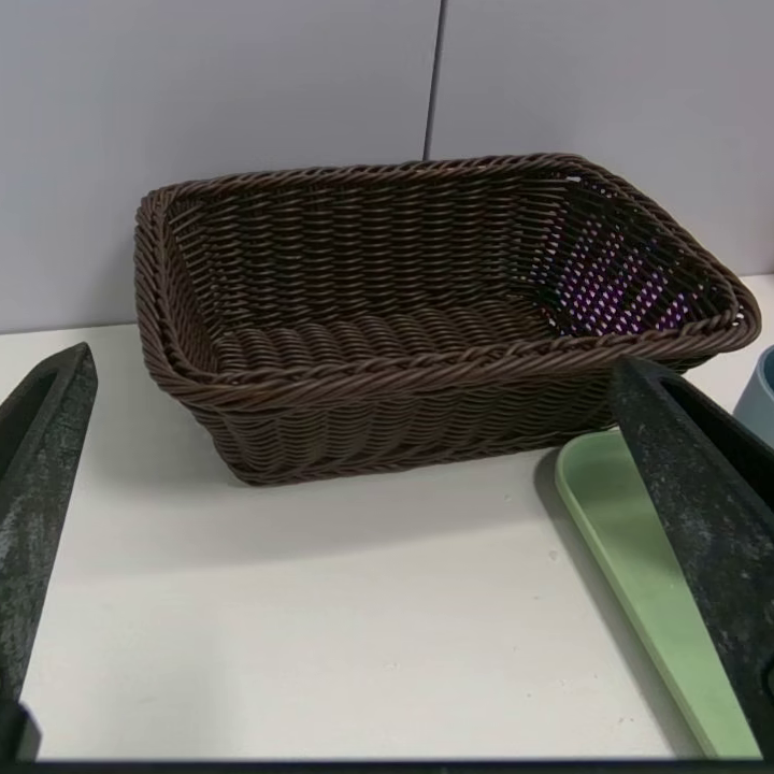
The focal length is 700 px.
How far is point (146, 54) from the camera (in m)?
0.38
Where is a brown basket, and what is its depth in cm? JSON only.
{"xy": [390, 310], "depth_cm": 48.0}
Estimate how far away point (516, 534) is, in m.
0.35
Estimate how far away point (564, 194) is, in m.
0.45
